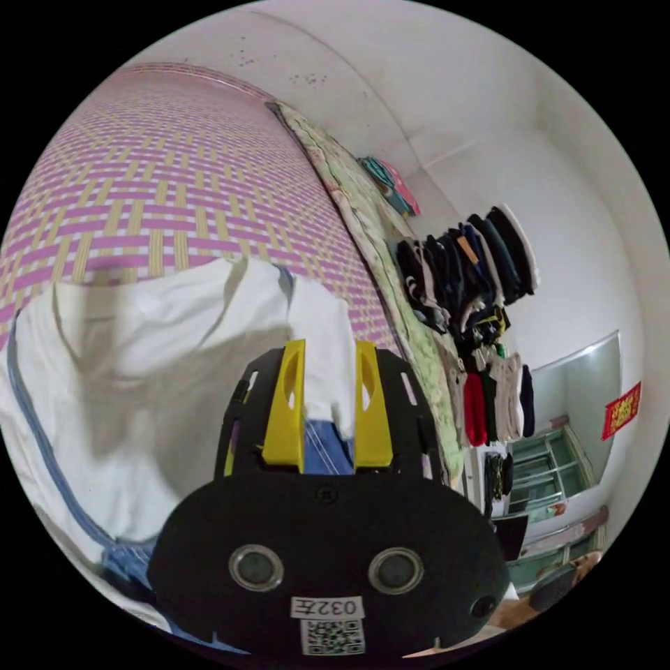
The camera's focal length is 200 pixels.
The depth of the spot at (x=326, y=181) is 49.6 cm.
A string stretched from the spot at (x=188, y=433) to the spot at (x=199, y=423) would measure 1.1 cm.
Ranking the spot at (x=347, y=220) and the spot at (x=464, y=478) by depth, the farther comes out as the spot at (x=464, y=478).
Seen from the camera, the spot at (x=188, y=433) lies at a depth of 11.2 cm.
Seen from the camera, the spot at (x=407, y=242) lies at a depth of 54.4 cm.
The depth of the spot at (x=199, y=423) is 12.1 cm.
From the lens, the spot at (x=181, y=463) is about 9.9 cm away.
